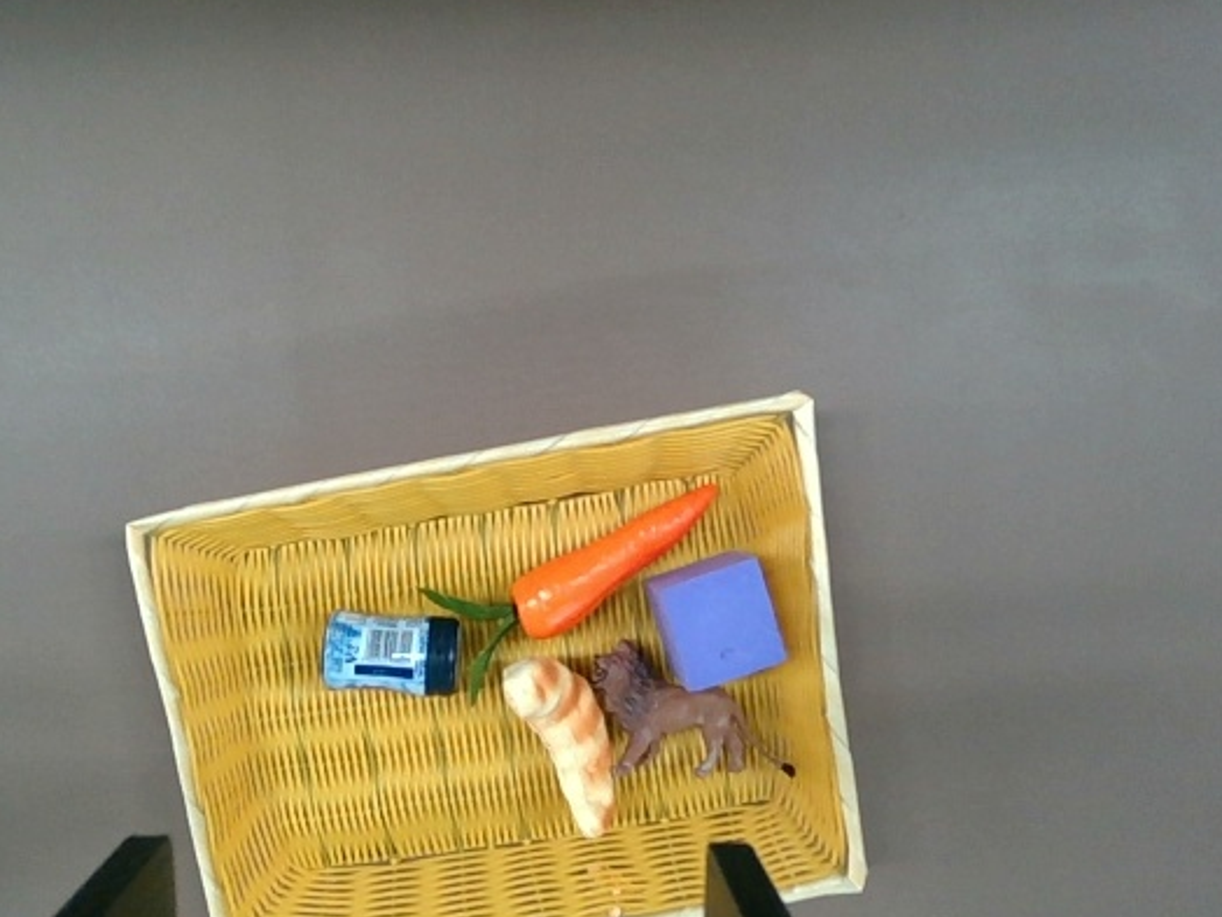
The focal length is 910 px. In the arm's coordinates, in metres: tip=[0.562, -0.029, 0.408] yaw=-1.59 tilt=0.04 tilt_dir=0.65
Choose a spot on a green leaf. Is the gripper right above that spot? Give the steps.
Green leaf: at (453, 605)
Going straight down, the gripper lands at: (501, 574)
Error right in the image: about -0.029 m
Error up in the image: about -0.017 m
Image right, in the arm's axes = (cos(yaw), sin(yaw)) = (cos(-1.59), sin(-1.59)) = (-0.019, -1.000)
Image up, in the arm's axes = (-sin(yaw), cos(yaw)) = (1.000, -0.019)
Move = error right * image right + error up * image up = -0.029 * (-0.019, -1.000) + (-0.017) * (1.000, -0.019) = (-0.016, 0.029) m
New position = tip + move = (0.562, -0.029) + (-0.016, 0.029) = (0.546, 0.000) m
Length of the move = sqrt((-0.016)^2 + 0.029^2) = 0.033 m
Lined up (within 0.02 m)? 0.033 >= 0.02, so no
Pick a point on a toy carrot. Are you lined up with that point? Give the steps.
Toy carrot: at (558, 593)
Going straight down, the gripper lands at: (501, 574)
Error right in the image: about 0.034 m
Error up in the image: about -0.007 m
Image right, in the arm's axes = (cos(yaw), sin(yaw)) = (cos(-1.59), sin(-1.59)) = (-0.019, -1.000)
Image up, in the arm's axes = (-sin(yaw), cos(yaw)) = (1.000, -0.019)
Move = error right * image right + error up * image up = 0.034 * (-0.019, -1.000) + (-0.007) * (1.000, -0.019) = (-0.008, -0.034) m
New position = tip + move = (0.562, -0.029) + (-0.008, -0.034) = (0.554, -0.063) m
Length of the move = sqrt((-0.008)^2 + (-0.034)^2) = 0.035 m
Lined up (within 0.02 m)? 0.035 >= 0.02, so no
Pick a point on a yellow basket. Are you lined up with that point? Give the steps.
Yellow basket: at (376, 827)
Going straight down, the gripper lands at: (501, 574)
Error right in the image: about -0.082 m
Error up in the image: about -0.165 m
Image right, in the arm's axes = (cos(yaw), sin(yaw)) = (cos(-1.59), sin(-1.59)) = (-0.019, -1.000)
Image up, in the arm's axes = (-sin(yaw), cos(yaw)) = (1.000, -0.019)
Move = error right * image right + error up * image up = -0.082 * (-0.019, -1.000) + (-0.165) * (1.000, -0.019) = (-0.163, 0.085) m
New position = tip + move = (0.562, -0.029) + (-0.163, 0.085) = (0.399, 0.056) m
Length of the move = sqrt((-0.163)^2 + 0.085^2) = 0.184 m
Lined up (within 0.02 m)? 0.184 >= 0.02, so no
